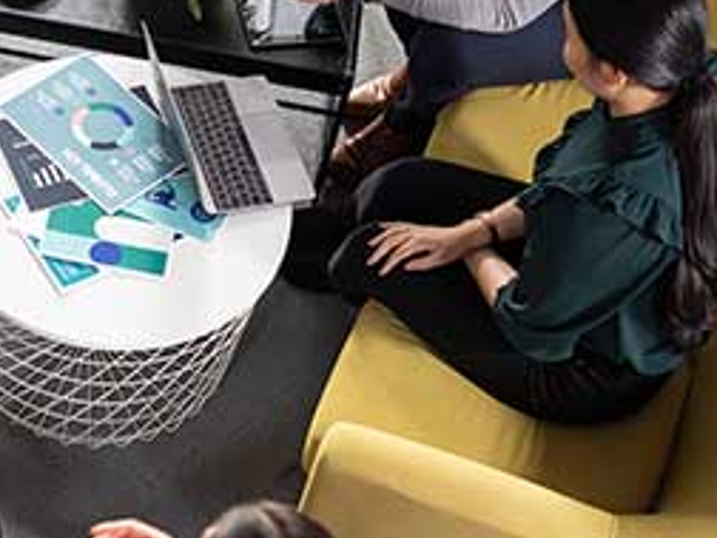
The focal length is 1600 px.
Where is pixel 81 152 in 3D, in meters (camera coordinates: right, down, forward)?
(-0.49, -0.21, 2.80)

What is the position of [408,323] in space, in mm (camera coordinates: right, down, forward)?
(81, 91, 2755)

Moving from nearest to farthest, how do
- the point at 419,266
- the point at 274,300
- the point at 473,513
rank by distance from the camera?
the point at 473,513 → the point at 419,266 → the point at 274,300

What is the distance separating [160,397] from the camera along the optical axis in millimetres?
2976

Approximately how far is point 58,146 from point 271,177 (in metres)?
0.38

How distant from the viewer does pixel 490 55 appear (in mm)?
3114

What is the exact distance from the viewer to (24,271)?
2.62 meters

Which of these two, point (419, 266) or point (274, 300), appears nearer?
point (419, 266)

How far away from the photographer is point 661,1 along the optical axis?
2350 millimetres

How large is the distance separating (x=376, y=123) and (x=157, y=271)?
0.82 metres

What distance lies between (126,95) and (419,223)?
58cm

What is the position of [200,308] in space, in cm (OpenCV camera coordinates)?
(-26, 7, 265)

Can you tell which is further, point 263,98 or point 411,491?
point 263,98

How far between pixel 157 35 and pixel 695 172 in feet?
3.58

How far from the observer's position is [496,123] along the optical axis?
3124mm

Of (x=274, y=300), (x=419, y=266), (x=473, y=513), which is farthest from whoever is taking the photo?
(x=274, y=300)

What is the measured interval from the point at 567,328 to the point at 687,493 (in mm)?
320

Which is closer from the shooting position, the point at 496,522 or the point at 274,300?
the point at 496,522

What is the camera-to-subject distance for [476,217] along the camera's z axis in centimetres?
287

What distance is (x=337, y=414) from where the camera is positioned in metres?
2.65

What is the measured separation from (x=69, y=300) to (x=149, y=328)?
0.14 m

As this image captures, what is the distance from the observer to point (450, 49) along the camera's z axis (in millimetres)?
3118

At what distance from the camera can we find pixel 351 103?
352 cm
